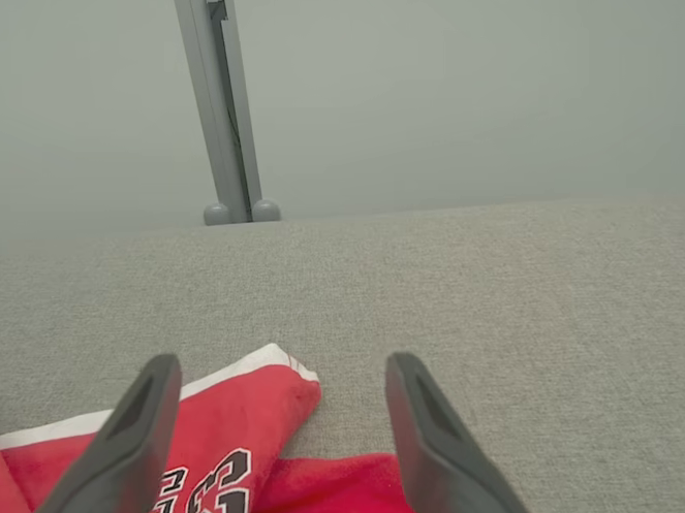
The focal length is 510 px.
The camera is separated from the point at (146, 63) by 25.4 inches.
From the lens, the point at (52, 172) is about 27.9 inches away.
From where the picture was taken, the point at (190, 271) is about 13.4 inches away.
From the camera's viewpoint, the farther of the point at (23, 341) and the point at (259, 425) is the point at (23, 341).
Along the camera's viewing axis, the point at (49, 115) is 26.2 inches out.
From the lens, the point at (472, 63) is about 26.0 inches away.
